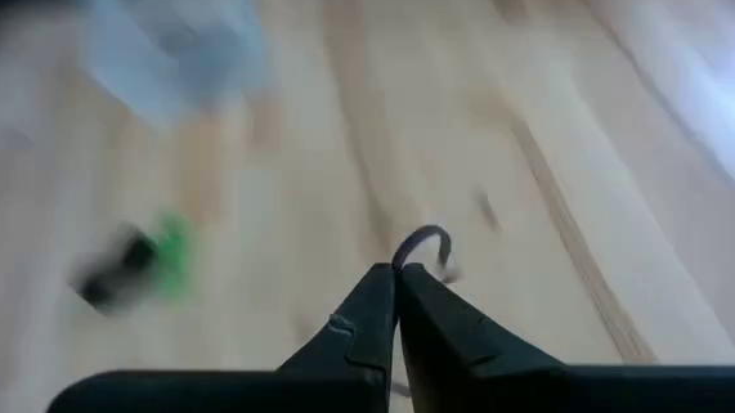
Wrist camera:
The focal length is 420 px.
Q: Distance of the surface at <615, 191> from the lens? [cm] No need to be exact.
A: About 25 centimeters from the camera.
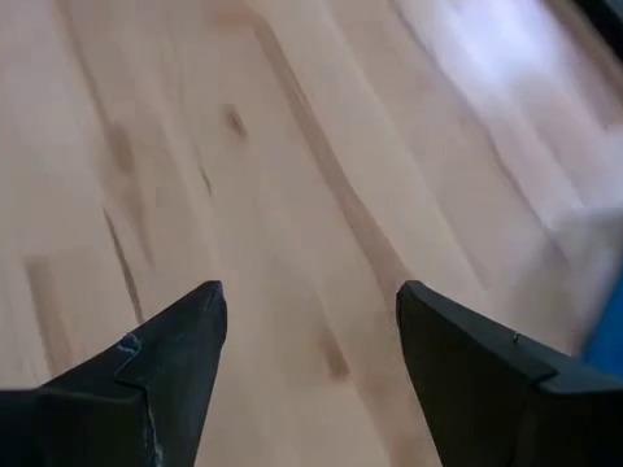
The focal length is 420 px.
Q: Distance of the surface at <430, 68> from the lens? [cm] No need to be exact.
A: About 28 centimeters from the camera.
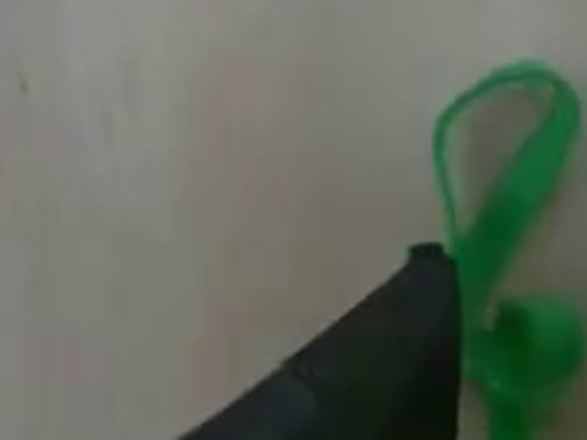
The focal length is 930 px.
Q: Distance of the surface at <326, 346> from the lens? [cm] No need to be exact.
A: About 8 centimeters from the camera.
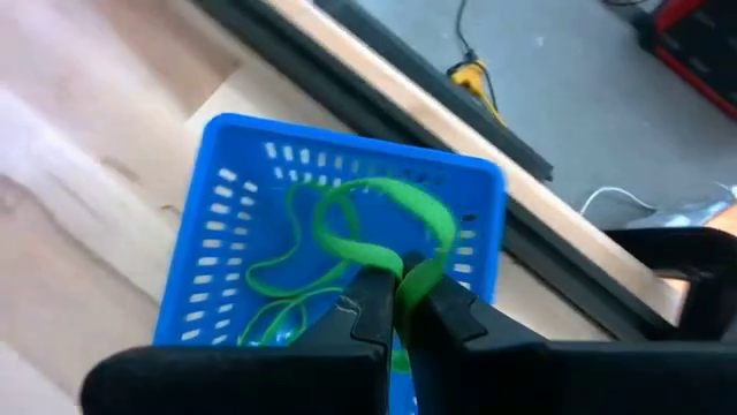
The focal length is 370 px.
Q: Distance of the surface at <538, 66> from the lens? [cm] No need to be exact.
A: About 110 centimeters from the camera.
